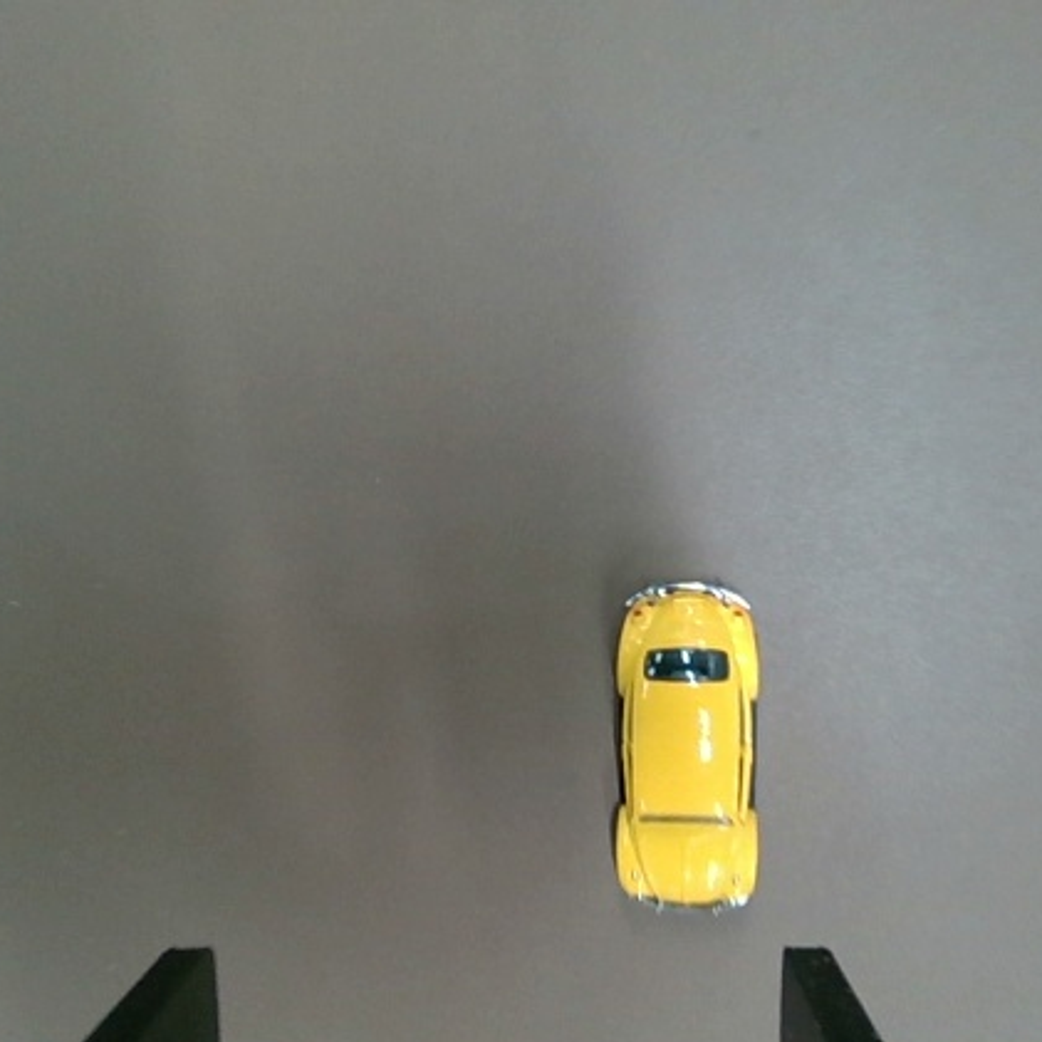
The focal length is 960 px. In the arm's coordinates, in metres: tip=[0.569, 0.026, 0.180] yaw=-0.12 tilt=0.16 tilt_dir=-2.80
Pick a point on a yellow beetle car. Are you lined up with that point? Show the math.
Yellow beetle car: pixel (689, 637)
Spot straight below the gripper: (609, 696)
Gap right in the picture ≈ 0.029 m
Gap up in the picture ≈ 0.027 m
Picture right, in the arm's axes = (cos(yaw), sin(yaw)) = (cos(-0.12), sin(-0.12)) = (0.993, -0.120)
Picture up, in the arm's axes = (-sin(yaw), cos(yaw)) = (0.120, 0.993)
Move = gap right × picture right + gap up × picture up = 0.029 × (0.993, -0.120) + 0.027 × (0.120, 0.993) = (0.032, 0.023) m
Goal = tip + move = (0.569, 0.026) + (0.032, 0.023) = (0.601, 0.049) m
Distance to move = √(0.032² + 0.023²) = 0.039 m
Lined up (within 0.02 m)? 0.039 ≥ 0.02, so no
